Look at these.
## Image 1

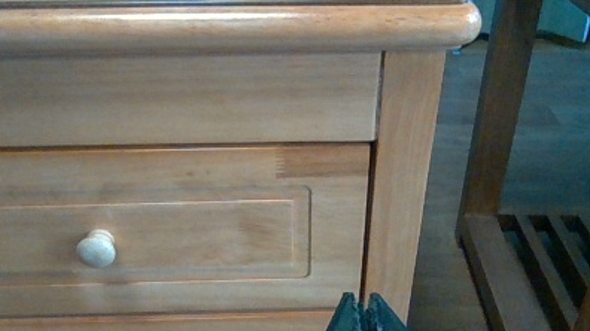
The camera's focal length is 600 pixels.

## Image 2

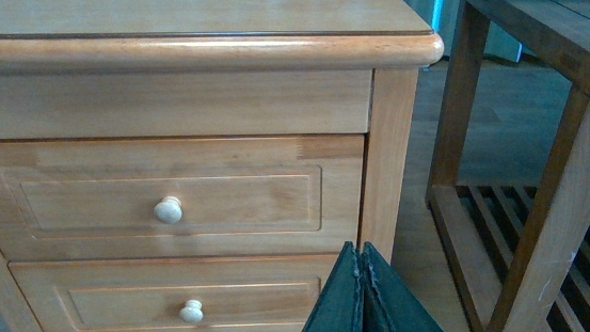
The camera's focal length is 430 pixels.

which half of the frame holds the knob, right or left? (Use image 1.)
Left
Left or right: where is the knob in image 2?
Left
